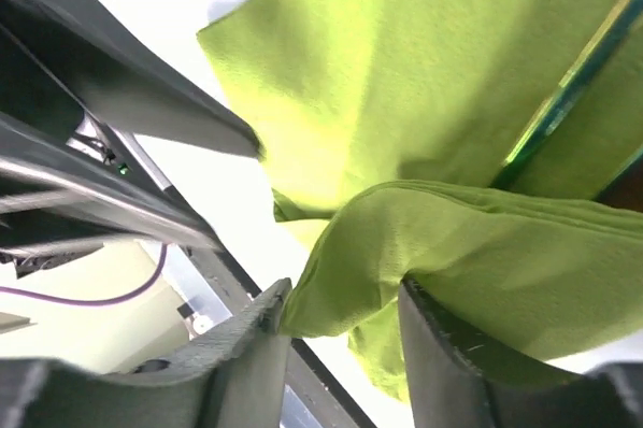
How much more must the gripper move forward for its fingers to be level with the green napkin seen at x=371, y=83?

26mm

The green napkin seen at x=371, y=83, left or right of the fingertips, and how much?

right by 7mm

